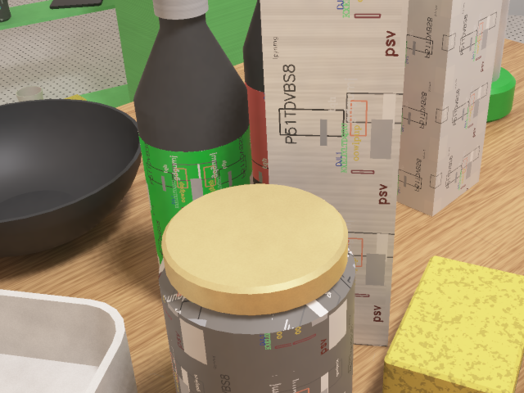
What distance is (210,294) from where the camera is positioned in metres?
0.292

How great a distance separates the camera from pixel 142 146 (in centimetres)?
43.2

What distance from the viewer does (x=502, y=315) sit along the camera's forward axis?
1.341ft

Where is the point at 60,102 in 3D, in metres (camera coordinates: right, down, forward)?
(-0.176, -0.082, 0.633)

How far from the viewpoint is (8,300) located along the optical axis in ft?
1.398

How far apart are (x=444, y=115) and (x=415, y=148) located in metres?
0.038

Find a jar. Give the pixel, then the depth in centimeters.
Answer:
(259, 293), 28.7 centimeters

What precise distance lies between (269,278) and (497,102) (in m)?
0.461

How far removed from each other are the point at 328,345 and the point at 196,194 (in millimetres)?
148

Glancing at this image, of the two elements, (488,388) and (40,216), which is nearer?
(488,388)

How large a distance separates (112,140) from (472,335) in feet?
1.149

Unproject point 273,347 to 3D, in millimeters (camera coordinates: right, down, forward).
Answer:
(5, 62, 298)

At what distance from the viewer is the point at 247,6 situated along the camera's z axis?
152.2 cm

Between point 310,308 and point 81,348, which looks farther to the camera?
point 81,348

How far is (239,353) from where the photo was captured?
30.0 centimetres

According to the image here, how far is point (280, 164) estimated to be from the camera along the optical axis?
38.8cm

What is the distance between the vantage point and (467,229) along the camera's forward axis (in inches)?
21.56

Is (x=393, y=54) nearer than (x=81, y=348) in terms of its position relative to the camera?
Yes
